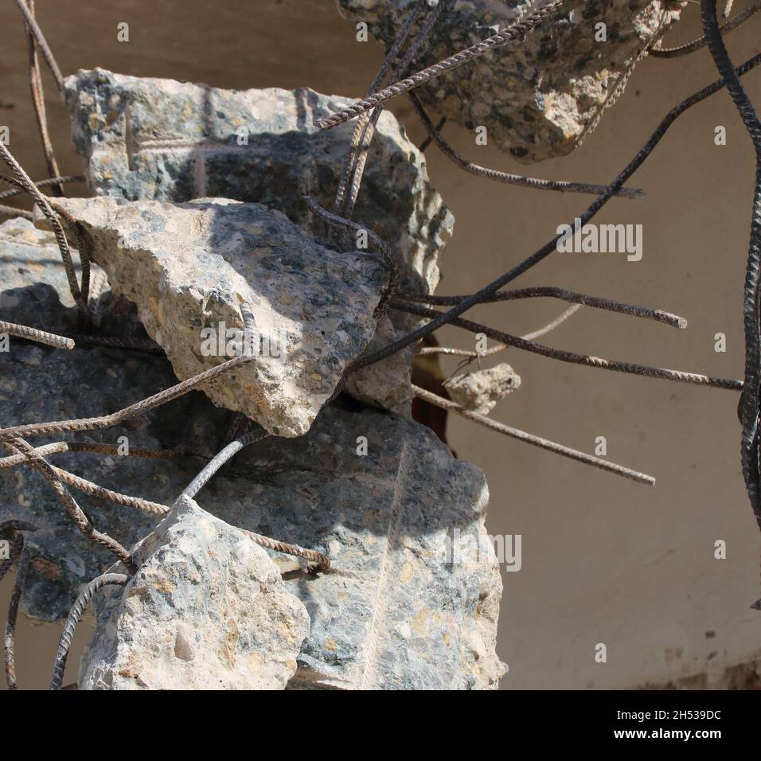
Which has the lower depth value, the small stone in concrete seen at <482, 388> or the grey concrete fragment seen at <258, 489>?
the grey concrete fragment
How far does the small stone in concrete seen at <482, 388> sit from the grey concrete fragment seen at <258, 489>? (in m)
approximately 0.288 m
